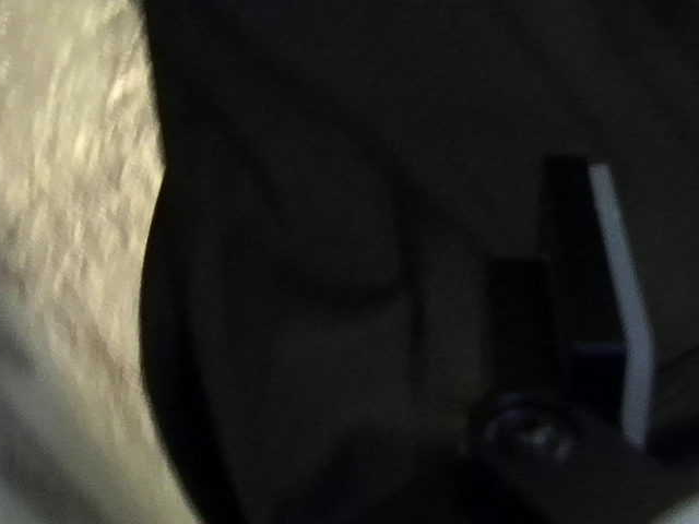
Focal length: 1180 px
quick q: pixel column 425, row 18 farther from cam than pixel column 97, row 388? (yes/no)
no
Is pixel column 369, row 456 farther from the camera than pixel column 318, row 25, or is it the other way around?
pixel column 369, row 456
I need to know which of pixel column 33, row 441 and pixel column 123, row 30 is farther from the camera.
pixel column 33, row 441
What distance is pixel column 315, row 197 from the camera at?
23.1 cm
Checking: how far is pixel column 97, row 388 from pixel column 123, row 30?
8.9 cm
